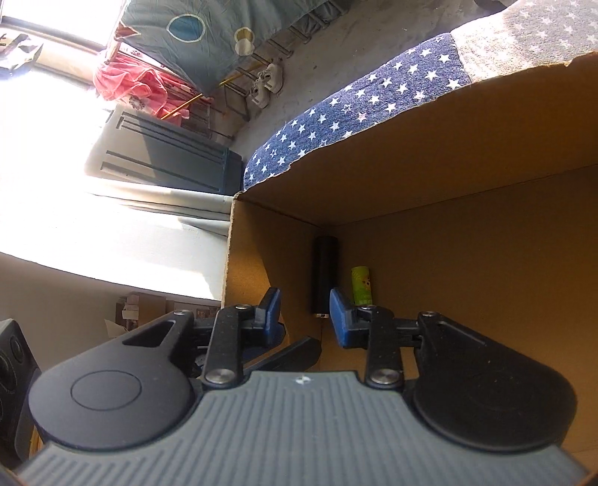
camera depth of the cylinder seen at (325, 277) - 27.9 cm
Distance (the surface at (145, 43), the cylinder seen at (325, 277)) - 191.1 cm
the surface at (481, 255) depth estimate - 18.8 cm
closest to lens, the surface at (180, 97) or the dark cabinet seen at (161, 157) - the dark cabinet seen at (161, 157)
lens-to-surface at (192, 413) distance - 4.5 cm
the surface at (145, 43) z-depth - 127.7 cm
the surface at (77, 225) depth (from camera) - 79.6 cm
